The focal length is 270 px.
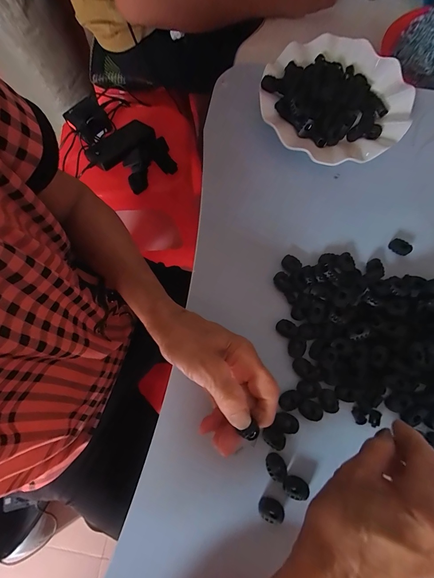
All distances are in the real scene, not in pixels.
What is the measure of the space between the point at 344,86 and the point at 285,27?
1.023ft

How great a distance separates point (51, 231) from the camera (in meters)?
0.26

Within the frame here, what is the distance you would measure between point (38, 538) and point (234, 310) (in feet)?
2.35

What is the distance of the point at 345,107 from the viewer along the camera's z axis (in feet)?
1.04

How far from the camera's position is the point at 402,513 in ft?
0.53

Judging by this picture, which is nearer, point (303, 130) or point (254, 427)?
point (254, 427)

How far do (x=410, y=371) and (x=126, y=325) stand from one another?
1.060 feet

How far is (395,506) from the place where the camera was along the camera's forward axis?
16.4 centimetres

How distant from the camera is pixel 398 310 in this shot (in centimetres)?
26.8

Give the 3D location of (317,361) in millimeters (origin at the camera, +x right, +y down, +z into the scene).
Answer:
(100, 72, 269)

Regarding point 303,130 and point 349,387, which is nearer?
point 349,387

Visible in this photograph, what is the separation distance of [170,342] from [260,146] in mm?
277

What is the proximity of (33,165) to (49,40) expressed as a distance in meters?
0.95

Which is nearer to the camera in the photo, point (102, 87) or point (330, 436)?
point (330, 436)

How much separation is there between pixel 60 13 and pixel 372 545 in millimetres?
1320

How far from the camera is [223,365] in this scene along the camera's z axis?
8.42 inches

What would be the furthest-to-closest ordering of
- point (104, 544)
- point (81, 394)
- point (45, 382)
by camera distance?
1. point (104, 544)
2. point (81, 394)
3. point (45, 382)

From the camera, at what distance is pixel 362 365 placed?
258 millimetres

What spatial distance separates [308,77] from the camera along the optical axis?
1.060 ft

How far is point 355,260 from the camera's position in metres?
0.30

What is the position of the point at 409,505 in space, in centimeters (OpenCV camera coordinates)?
(11.6, 13.1, 16.2)

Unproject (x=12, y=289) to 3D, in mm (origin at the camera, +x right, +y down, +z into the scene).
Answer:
(-149, 0, 195)

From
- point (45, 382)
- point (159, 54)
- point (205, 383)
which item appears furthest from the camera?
point (159, 54)
